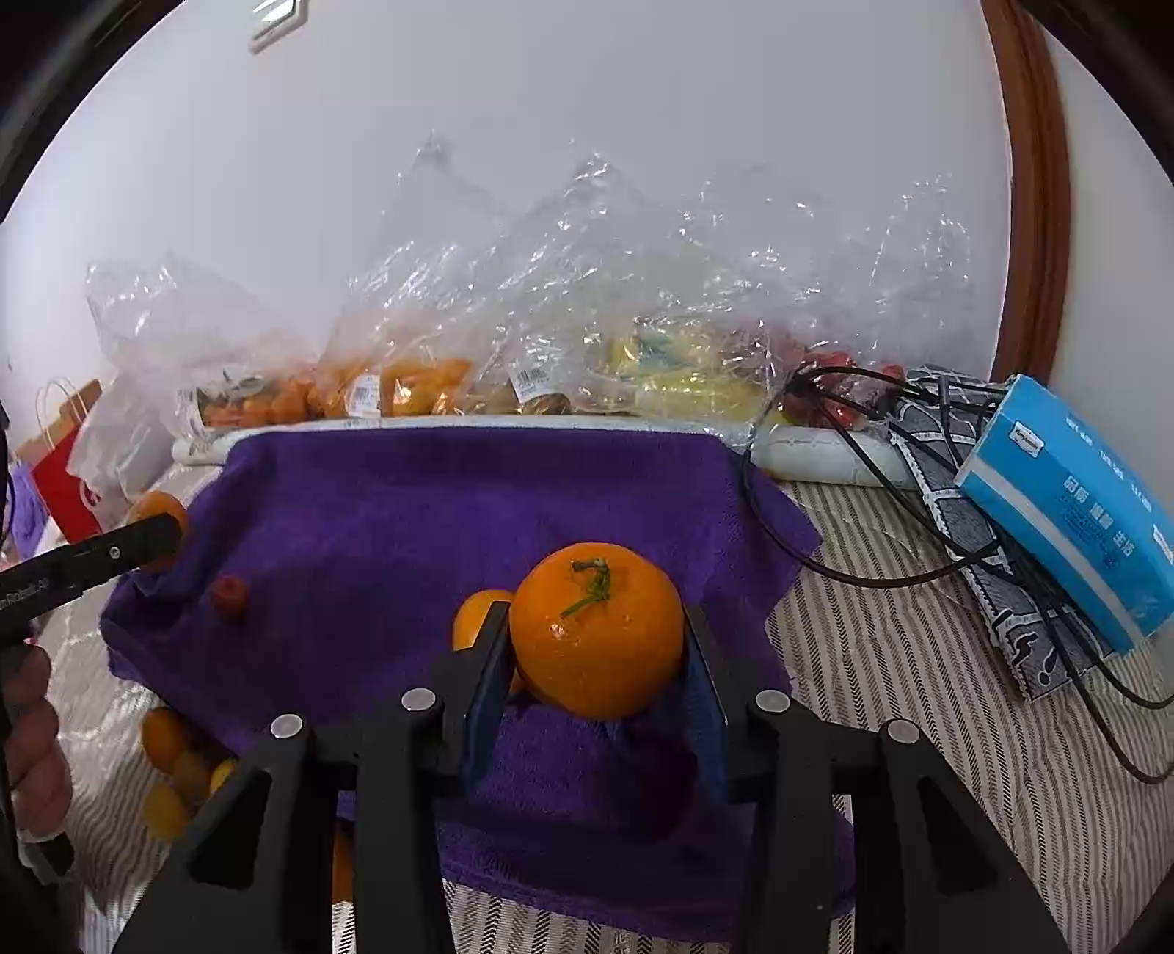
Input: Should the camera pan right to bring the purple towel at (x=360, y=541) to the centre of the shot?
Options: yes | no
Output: no
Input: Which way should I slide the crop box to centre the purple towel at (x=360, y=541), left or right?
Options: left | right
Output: left
